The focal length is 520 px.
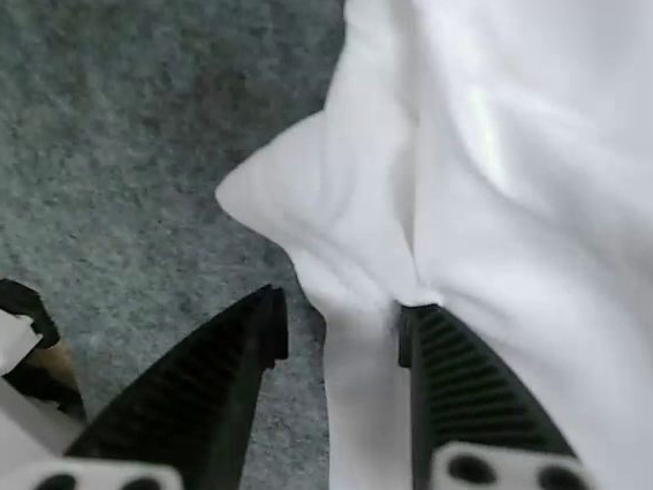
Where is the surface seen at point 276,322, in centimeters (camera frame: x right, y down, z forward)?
(-1.2, 1.8, 12.2)

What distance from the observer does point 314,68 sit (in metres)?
0.09

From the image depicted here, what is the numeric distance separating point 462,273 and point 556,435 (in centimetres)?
3.6

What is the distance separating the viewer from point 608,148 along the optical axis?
0.09 m

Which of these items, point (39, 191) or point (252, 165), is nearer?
point (252, 165)

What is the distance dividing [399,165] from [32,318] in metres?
0.13

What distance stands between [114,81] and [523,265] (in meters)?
0.09

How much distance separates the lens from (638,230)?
9.3 cm

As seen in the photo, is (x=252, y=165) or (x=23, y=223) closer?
(x=252, y=165)

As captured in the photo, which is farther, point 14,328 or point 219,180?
point 14,328

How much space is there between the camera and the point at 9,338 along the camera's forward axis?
0.16 metres

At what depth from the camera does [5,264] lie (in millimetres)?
156

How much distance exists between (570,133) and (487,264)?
0.103 ft

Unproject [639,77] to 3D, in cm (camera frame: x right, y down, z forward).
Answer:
(4.7, -2.5, 7.9)

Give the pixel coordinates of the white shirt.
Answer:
(505,135)

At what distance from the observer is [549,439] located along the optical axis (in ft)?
0.27

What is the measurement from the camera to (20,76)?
0.370 ft

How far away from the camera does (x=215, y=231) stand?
124 millimetres
